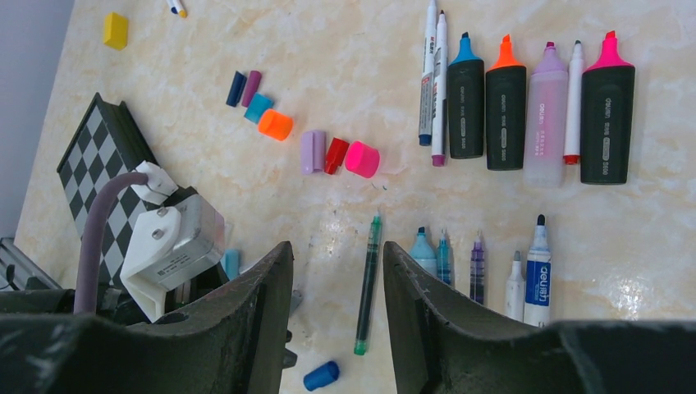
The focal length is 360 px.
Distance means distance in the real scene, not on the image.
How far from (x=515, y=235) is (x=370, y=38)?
0.729 ft

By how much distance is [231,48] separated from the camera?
444mm

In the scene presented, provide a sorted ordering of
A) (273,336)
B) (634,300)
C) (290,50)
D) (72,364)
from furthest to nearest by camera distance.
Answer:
(290,50) → (634,300) → (273,336) → (72,364)

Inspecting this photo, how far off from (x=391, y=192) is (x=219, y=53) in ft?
1.02

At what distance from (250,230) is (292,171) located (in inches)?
3.19

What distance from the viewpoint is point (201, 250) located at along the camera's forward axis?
18.3cm

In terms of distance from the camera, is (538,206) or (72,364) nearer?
(72,364)

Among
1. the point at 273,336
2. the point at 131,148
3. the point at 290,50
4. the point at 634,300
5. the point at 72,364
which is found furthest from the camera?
the point at 131,148

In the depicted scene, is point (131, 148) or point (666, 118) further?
point (131, 148)

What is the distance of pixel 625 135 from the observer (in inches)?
8.53

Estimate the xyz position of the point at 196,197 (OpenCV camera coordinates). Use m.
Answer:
(-0.085, -0.001, 0.199)

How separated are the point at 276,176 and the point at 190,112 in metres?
0.19

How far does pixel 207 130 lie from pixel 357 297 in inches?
11.36

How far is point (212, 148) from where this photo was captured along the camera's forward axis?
438mm

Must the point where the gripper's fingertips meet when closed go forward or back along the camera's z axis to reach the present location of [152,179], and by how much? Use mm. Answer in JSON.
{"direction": "forward", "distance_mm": 45}

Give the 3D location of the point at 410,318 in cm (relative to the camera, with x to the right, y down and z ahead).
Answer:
(1.5, 2.9, 8.8)

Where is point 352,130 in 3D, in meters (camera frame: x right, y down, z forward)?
(0.004, -0.064, 0.334)

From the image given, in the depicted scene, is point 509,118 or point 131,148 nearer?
point 509,118

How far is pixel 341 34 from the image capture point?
0.36 m

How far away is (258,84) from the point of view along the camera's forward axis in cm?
40.7

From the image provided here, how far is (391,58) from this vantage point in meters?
0.32

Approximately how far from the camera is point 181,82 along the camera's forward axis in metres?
0.49

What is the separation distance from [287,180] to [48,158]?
629 mm

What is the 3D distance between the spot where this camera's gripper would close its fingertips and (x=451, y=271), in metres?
0.15

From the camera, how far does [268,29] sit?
0.41m

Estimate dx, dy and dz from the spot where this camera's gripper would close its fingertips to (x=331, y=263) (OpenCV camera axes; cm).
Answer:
(-1.1, 3.9, 17.8)

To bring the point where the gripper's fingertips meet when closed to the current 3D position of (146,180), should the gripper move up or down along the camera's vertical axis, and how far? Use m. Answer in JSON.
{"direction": "up", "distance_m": 0.031}
